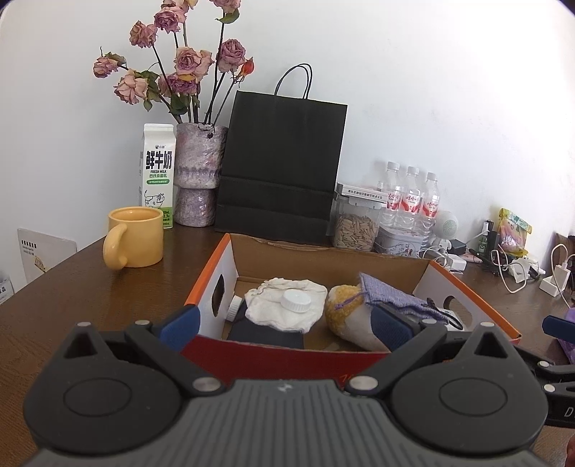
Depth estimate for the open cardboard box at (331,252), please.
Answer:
37.6cm
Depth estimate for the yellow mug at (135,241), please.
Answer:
34.9cm
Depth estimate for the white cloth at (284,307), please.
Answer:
24.6cm
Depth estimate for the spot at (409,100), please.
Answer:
60.2cm
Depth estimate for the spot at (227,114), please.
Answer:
59.7cm
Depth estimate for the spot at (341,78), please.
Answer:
59.1cm
